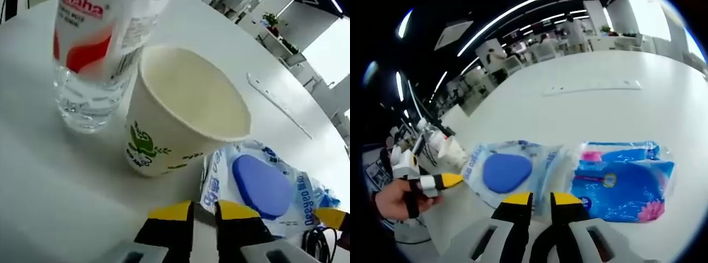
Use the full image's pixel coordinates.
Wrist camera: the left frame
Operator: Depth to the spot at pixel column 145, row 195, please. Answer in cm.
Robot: about 12.7 centimetres
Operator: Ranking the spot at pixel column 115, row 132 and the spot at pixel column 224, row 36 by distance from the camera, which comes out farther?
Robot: the spot at pixel column 224, row 36
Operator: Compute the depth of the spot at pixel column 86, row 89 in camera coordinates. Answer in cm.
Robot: about 8.7 centimetres
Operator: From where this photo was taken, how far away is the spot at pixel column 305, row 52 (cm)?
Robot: about 303.1 centimetres
